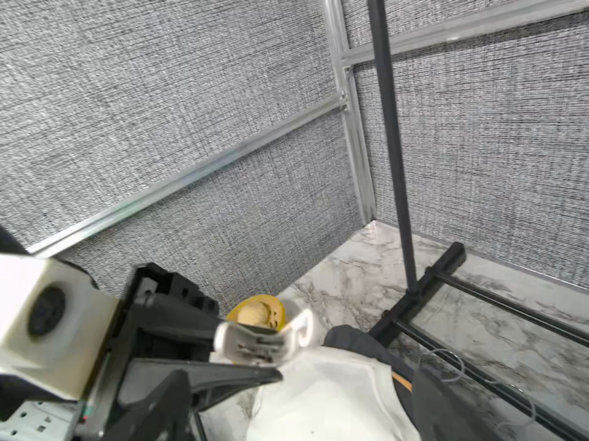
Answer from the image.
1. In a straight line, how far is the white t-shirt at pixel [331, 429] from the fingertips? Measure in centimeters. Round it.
Approximately 33 cm.
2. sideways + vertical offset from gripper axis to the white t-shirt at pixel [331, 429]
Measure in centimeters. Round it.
4 cm right; 29 cm down.
